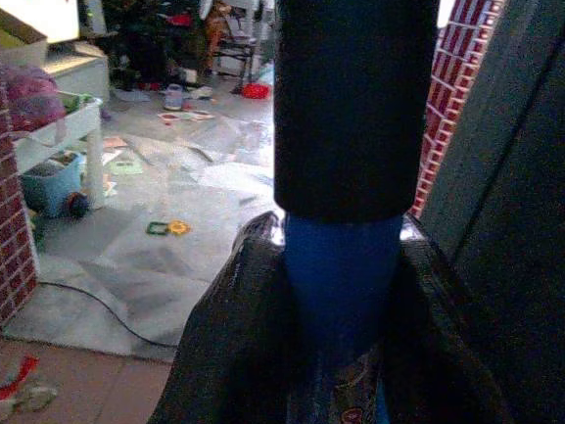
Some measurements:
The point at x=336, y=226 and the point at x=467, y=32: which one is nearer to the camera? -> the point at x=336, y=226
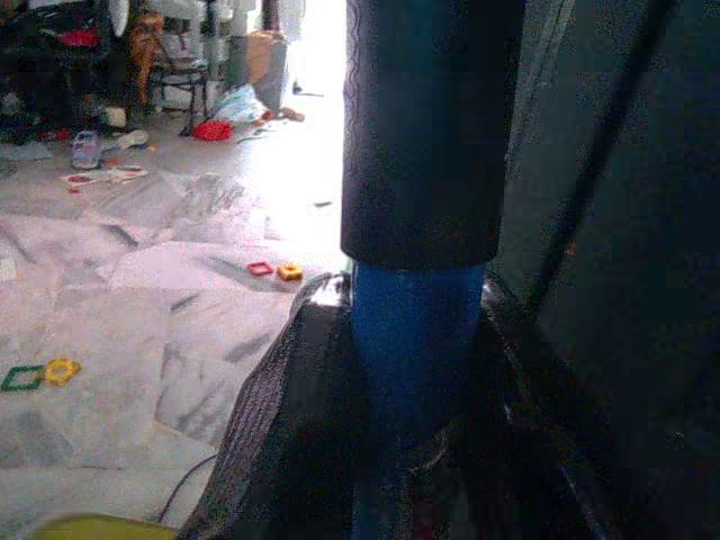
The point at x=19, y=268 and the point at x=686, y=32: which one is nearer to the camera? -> the point at x=686, y=32
